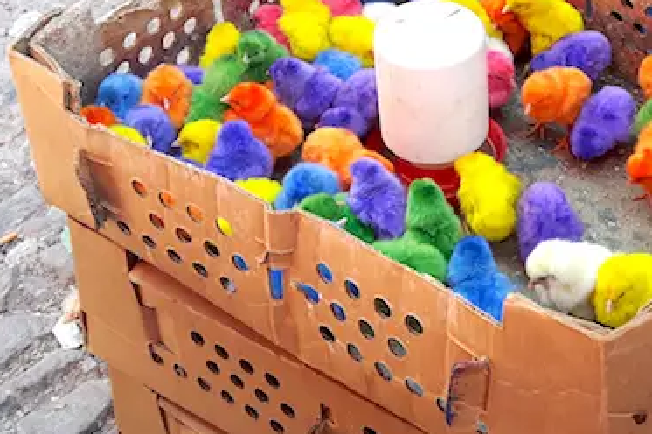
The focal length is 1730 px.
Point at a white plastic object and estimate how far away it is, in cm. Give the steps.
Position in the image: (432, 81)
Opposite edges: (427, 0), (436, 165)
Apparent span = sqrt((436 - 427)^2 + (165 - 0)^2) = 165 px
Physical span ≈ 19.1 cm
Distance from the camera = focal length * physical span / apparent span = 1730 * 19.1 / 165 = 200.3 cm
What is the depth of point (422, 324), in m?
1.77
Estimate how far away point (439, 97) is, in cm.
200.3
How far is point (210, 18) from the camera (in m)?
2.26
